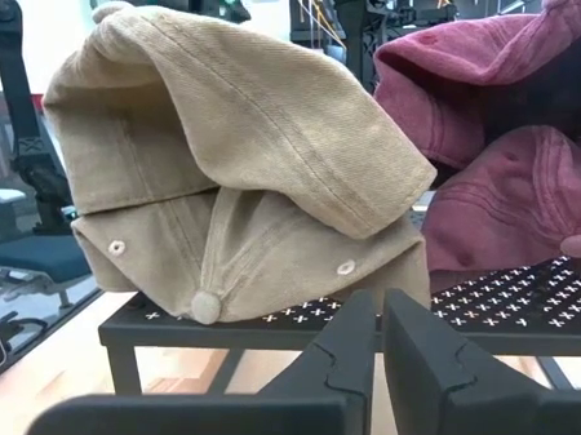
Would 'it's to the left of the little button at (580, 245)' be a correct hint for locating the tan hat in this photo?
yes
If a gradient fades the image to black at its bottom edge, which of the little button at (580, 245) or the tan hat would be dimmed more?
the little button
Which way would a fan aimed from the tan hat at the little button at (580, 245) push the air, right or left as seen by the camera?
right
With a gradient filter shading the upper part of the frame, which of the tan hat or the little button at (580, 245) receives heavier shading?
the tan hat
